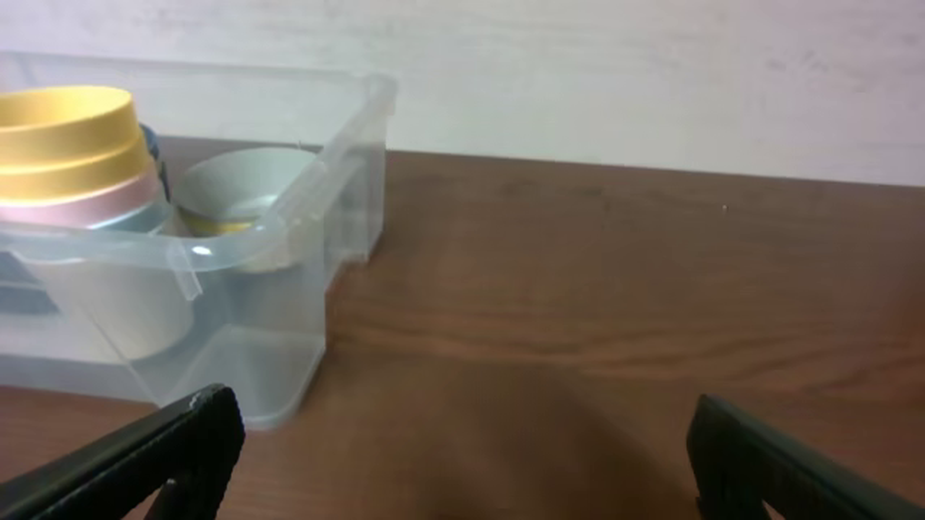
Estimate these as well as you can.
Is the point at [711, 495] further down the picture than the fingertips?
Yes.
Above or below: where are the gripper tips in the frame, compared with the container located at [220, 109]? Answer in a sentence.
In the frame, the gripper tips are below the container located at [220, 109].
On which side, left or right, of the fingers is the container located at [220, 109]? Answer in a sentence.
The container located at [220, 109] is positioned to the gripper's left.
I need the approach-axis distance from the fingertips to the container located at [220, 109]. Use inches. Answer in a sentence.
The forward offset of the container located at [220, 109] from the gripper's fingertips along the gripper's axis is 14.1 in.
